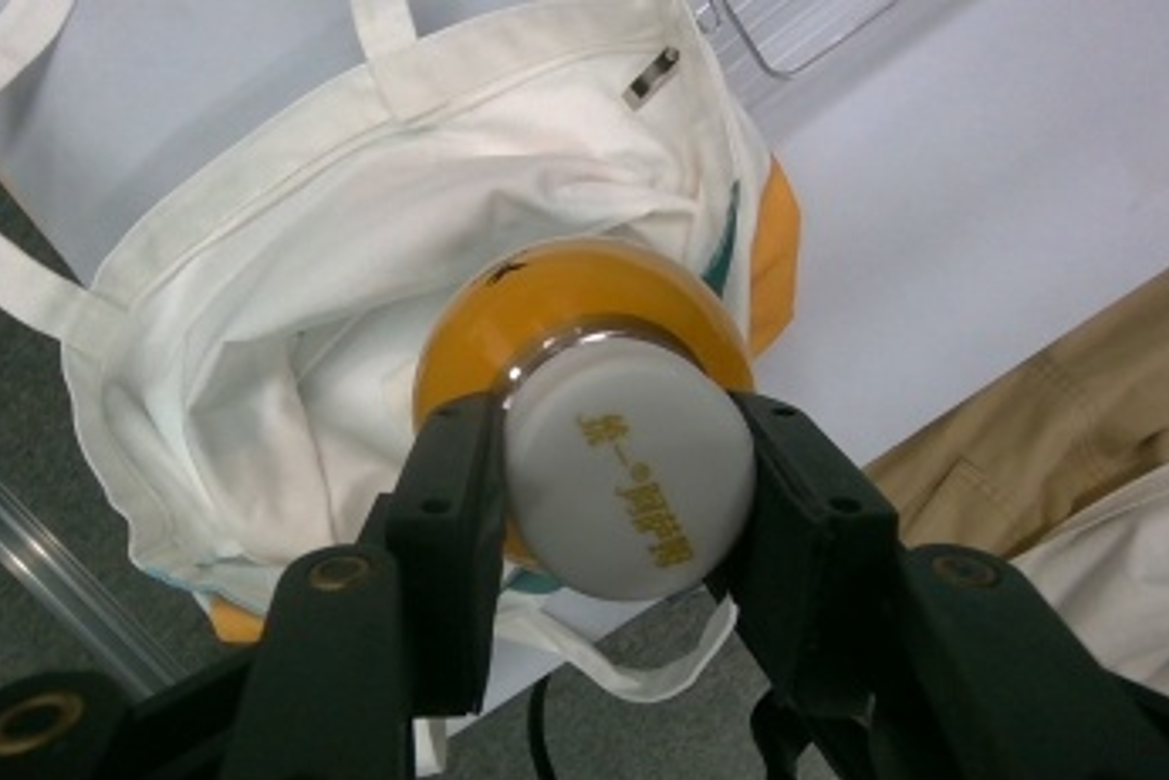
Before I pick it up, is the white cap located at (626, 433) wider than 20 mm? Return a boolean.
True

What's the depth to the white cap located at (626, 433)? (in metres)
0.090

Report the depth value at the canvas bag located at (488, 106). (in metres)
0.317

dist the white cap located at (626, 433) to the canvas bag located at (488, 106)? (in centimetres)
26.5

